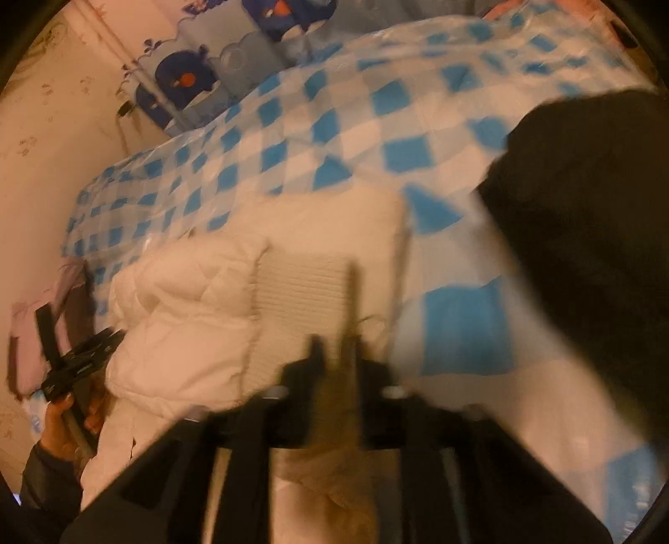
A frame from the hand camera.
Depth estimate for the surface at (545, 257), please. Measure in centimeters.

8.2 centimeters

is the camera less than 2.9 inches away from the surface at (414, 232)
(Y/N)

N

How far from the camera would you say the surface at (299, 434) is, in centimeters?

7.0 centimeters

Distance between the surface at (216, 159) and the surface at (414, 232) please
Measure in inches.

18.8 inches

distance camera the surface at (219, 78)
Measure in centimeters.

55.3 centimeters

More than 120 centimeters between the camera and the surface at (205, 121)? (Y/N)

N

